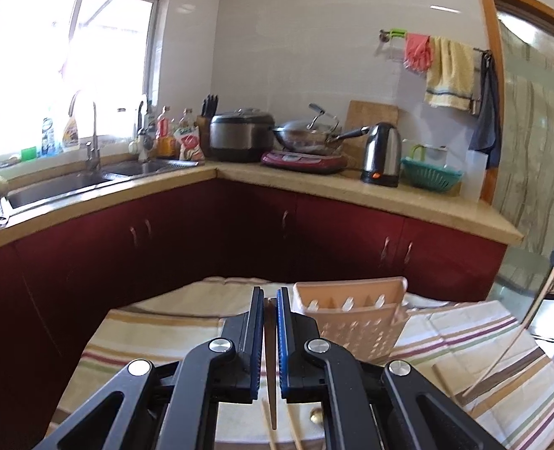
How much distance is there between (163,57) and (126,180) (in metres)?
0.971

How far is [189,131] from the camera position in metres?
1.192

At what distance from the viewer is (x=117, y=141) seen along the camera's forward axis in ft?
3.841

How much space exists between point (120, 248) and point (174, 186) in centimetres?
27.7

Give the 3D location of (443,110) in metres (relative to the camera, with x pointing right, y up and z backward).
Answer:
(0.818, 0.562, -0.983)

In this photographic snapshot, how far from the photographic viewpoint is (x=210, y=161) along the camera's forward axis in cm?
115.9

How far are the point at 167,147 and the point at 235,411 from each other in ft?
3.953

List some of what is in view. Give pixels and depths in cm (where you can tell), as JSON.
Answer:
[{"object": "peach plastic utensil holder", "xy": [355, 318], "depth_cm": 31.6}, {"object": "striped cloth", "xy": [478, 342], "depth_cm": 40.3}, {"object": "thin wooden chopstick", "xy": [271, 381]}]

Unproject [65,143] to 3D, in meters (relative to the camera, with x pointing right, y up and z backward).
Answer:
(-0.987, 0.394, -0.870)

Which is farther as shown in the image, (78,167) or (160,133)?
(160,133)

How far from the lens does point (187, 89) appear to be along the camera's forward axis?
1.417 meters

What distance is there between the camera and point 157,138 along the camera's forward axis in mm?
1167

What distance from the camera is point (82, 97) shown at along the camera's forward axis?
831 mm

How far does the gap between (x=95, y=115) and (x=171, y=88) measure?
60.1 cm

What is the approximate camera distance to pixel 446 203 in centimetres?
76.1

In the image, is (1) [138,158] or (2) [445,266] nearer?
(2) [445,266]

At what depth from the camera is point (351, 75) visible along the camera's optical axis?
1.155m

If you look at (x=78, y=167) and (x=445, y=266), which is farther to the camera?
(x=78, y=167)
